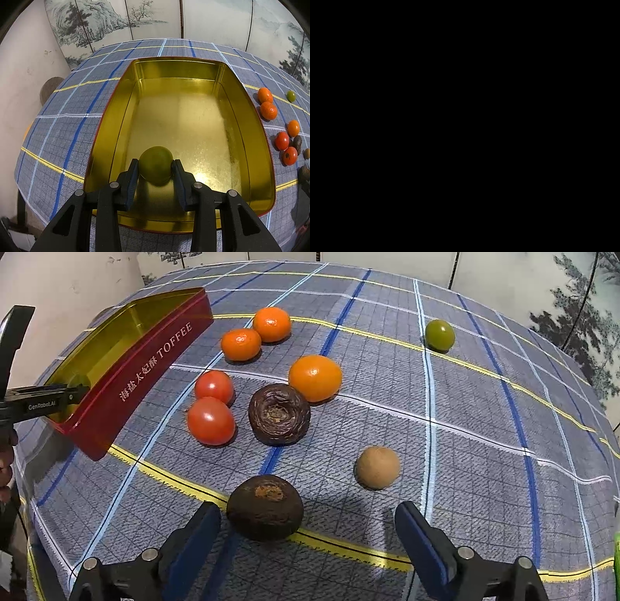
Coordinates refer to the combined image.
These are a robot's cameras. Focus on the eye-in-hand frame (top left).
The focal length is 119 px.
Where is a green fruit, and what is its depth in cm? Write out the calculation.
Pixel: (156, 164)
Edge pixels: (138, 164), (171, 167)
Size in pixels = sqrt((171 - 138)^2 + (167 - 164)^2) = 33 px
True size: about 3.1 cm
Depth = focal length * true size / size in pixels = 119 * 3.1 / 33 = 11.2 cm
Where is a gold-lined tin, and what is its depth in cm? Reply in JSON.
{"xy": [252, 124], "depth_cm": 11.3}
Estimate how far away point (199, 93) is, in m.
0.193
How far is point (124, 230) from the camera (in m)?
0.096
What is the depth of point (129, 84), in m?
0.187
